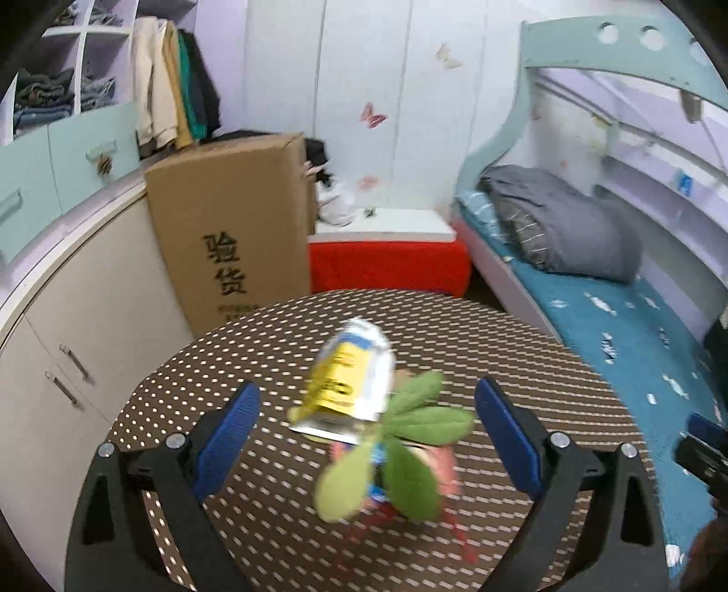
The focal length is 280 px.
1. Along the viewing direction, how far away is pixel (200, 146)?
71.6 cm.
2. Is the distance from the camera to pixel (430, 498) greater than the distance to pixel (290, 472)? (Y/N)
N.
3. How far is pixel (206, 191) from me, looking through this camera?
60.0 cm.
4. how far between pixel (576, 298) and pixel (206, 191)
127.4 cm.
